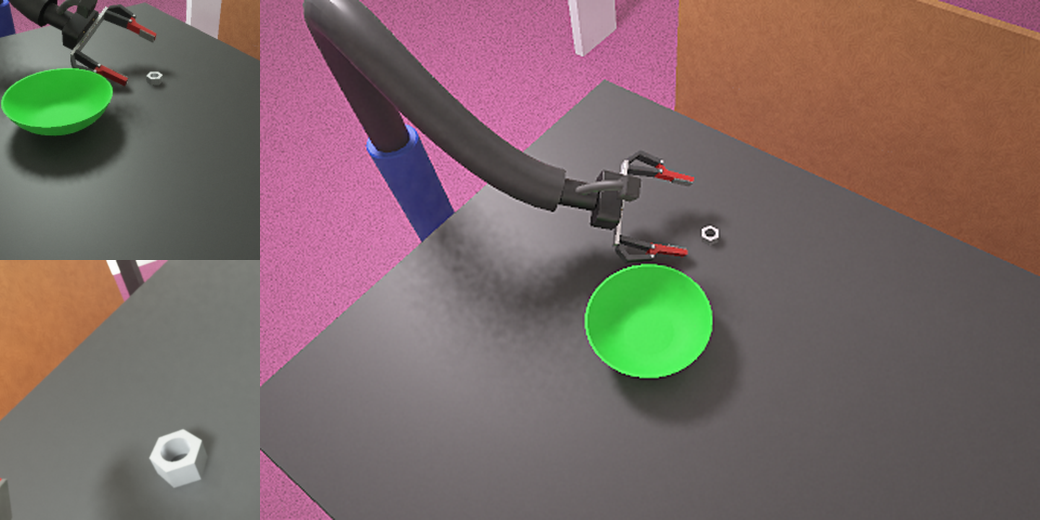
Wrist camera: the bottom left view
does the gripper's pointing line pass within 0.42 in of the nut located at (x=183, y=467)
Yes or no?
no
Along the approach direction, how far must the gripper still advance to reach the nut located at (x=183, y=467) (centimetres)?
2.6 cm
